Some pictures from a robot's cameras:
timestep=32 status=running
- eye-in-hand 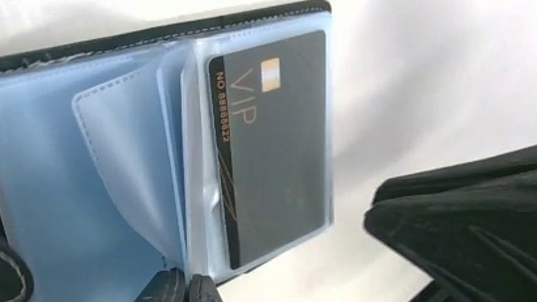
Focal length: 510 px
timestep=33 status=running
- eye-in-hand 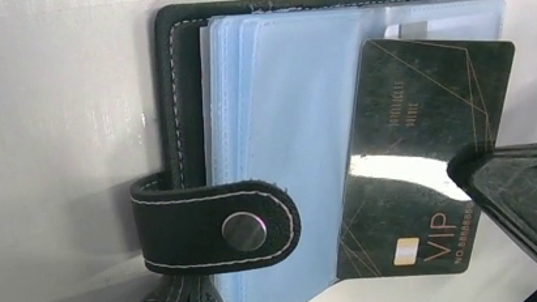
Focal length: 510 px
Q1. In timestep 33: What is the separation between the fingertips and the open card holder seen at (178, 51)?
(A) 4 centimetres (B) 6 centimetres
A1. (B)

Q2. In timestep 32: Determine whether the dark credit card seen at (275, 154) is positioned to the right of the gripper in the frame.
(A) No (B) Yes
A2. (B)

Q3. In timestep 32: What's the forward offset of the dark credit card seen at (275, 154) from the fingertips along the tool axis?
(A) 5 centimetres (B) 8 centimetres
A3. (A)

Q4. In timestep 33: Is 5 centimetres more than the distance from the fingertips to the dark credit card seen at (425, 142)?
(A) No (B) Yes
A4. (A)

